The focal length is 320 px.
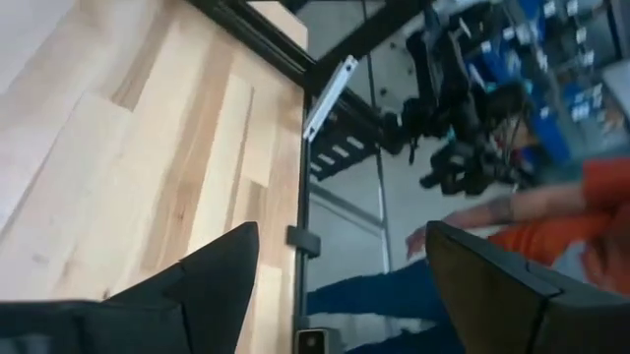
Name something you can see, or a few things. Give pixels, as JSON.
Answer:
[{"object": "orange sleeve", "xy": [605, 184]}]

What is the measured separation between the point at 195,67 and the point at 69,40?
0.134 meters

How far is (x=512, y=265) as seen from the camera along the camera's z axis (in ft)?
0.235

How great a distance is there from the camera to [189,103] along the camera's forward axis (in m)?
0.382

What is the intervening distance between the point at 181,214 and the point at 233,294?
269 millimetres

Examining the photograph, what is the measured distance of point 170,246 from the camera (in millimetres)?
305

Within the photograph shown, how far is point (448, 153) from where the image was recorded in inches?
21.28

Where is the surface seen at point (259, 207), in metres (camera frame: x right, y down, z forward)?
(-0.073, 0.034, 0.403)

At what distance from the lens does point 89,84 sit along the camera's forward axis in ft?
0.998

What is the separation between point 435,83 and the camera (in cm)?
67.4

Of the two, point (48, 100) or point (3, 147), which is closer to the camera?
point (3, 147)

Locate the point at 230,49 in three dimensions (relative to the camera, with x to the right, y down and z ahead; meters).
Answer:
(-0.130, -0.196, 0.475)

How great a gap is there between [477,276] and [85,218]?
29.6 centimetres

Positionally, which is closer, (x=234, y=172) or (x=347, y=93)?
(x=234, y=172)

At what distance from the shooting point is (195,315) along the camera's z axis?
2.42 inches

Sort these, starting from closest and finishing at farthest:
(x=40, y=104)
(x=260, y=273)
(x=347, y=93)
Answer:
1. (x=40, y=104)
2. (x=260, y=273)
3. (x=347, y=93)

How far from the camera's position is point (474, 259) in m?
0.079

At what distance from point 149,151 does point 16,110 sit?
0.337ft
